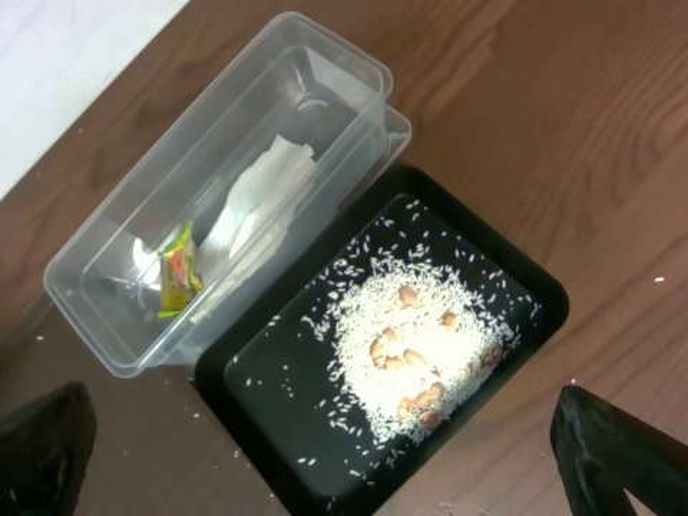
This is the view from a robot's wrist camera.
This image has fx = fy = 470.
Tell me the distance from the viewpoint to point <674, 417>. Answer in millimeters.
It's roughly 357 millimeters from the lens.

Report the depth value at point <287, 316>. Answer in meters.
Maybe 0.431 meters.

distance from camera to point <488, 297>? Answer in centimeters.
Approximately 40.0 centimeters.

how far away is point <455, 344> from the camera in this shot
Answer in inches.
The depth is 15.5 inches.

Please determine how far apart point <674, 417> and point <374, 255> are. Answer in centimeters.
It's about 25.8 centimeters.

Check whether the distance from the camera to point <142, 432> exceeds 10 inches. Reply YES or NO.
YES

